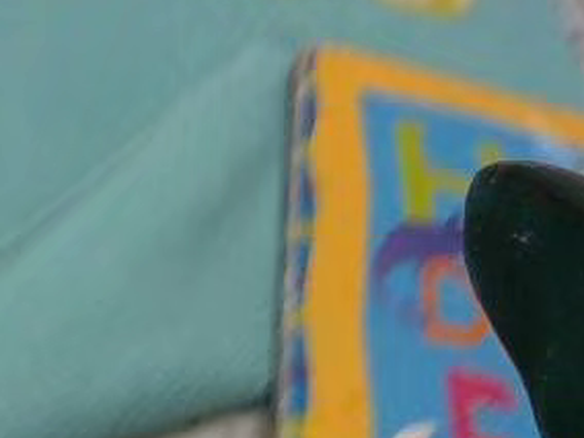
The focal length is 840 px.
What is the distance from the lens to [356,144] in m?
0.258

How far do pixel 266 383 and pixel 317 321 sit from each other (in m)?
0.021

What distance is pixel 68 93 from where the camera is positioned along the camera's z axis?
248 mm

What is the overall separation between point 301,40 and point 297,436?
153 mm

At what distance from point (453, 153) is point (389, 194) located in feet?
0.103

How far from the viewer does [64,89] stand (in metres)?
0.248

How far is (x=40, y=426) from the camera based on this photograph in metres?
0.178

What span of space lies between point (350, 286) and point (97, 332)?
0.223ft

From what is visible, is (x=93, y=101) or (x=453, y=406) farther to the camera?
(x=93, y=101)

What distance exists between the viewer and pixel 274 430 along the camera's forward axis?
0.203 metres

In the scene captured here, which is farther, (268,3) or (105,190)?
(268,3)

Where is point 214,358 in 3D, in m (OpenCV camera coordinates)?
(-0.019, 0.033, 0.205)

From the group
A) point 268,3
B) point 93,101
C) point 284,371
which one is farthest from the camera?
point 268,3

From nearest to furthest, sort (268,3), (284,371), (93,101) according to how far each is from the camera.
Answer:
(284,371) → (93,101) → (268,3)

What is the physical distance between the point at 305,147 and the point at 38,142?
0.258ft

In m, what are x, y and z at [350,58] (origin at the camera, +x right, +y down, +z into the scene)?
(0.019, -0.054, 0.281)

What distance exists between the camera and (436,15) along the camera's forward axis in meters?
0.332

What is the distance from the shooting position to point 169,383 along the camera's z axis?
0.196 m

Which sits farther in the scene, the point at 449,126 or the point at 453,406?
the point at 449,126

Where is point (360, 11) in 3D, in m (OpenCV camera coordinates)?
(0.026, -0.080, 0.320)

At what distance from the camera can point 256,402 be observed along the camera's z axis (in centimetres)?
20.6

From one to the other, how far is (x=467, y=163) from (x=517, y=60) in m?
0.080

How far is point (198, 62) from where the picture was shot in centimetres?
27.4
